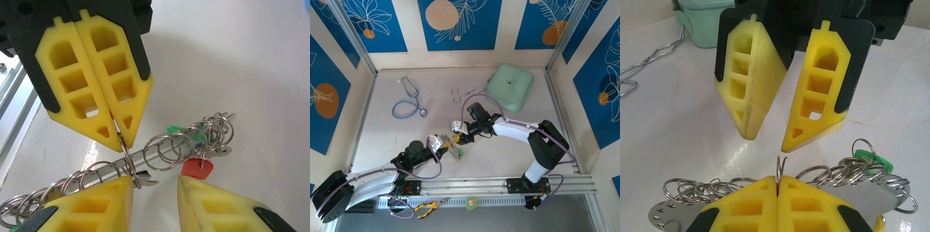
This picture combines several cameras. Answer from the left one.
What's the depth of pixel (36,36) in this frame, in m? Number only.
0.080
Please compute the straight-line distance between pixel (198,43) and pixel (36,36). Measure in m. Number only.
0.228
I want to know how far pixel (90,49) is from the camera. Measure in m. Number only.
0.086
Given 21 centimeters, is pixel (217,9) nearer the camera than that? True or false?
False.
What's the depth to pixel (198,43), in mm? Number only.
270
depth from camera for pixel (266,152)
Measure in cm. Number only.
19.8
